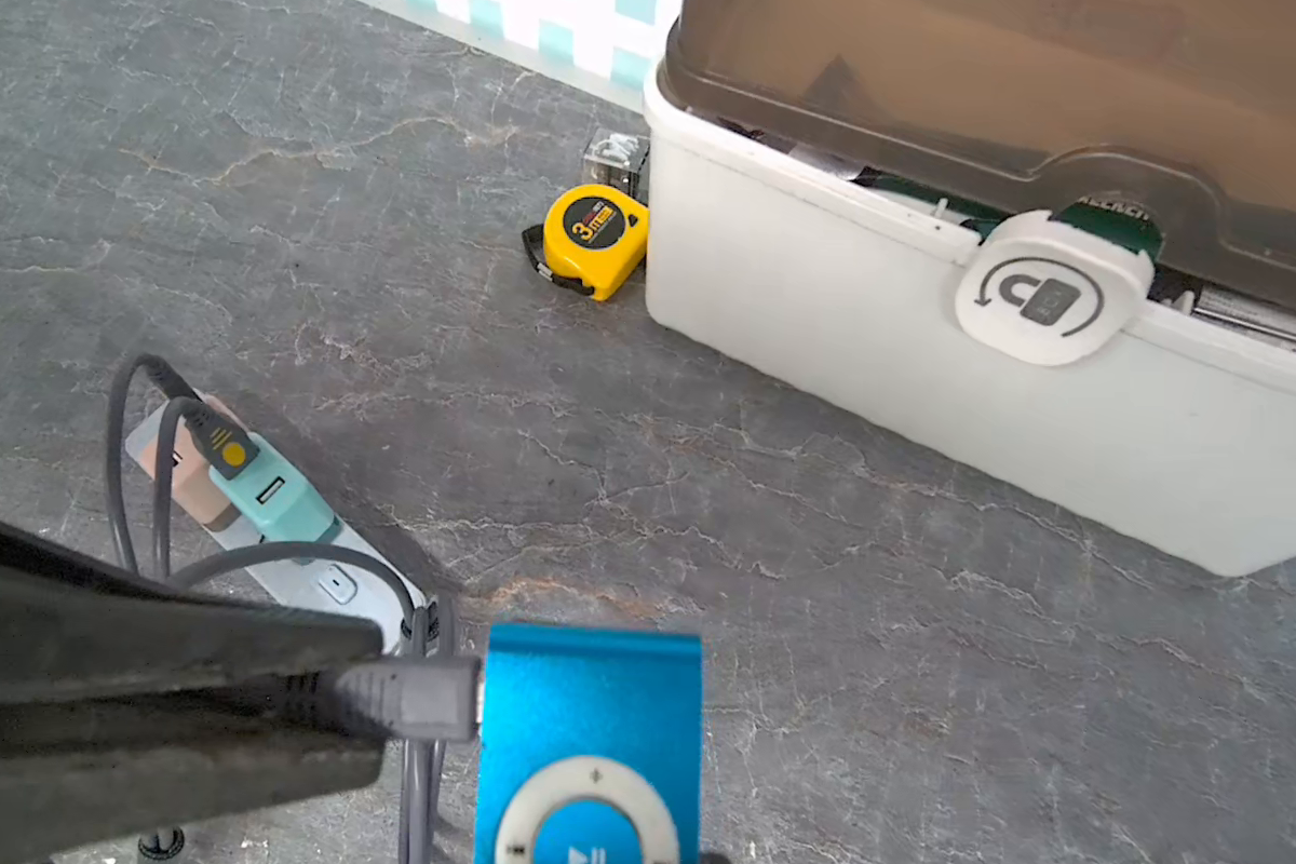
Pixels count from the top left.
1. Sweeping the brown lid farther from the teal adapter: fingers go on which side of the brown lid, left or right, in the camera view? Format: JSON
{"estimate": "left"}
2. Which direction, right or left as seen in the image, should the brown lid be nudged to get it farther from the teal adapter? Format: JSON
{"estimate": "right"}
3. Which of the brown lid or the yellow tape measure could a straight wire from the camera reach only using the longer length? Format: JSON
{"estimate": "the yellow tape measure"}
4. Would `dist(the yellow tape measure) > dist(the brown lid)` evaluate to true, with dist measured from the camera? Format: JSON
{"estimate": "yes"}
